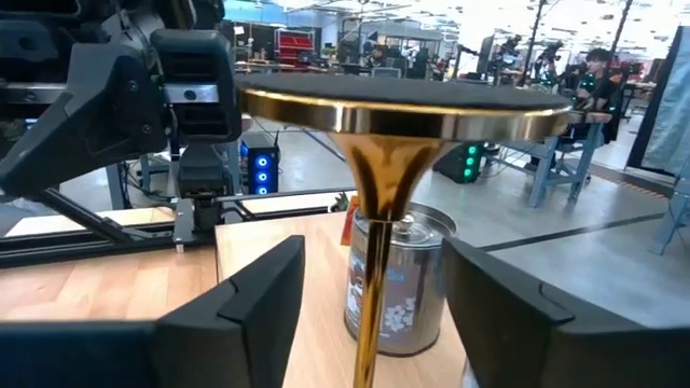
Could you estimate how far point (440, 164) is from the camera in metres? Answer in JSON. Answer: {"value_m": 3.8}
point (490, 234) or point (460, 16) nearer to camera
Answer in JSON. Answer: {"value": "point (490, 234)"}
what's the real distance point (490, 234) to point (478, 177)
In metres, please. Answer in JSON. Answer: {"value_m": 1.3}
